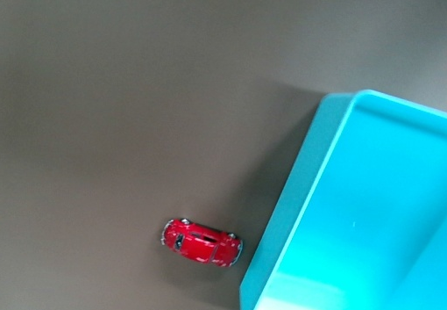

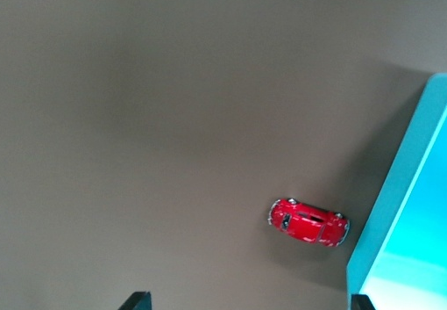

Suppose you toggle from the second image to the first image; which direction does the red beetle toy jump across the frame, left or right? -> Left
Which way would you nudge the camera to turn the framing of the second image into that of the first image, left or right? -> Right
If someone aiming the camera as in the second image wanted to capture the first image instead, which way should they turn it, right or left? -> Right
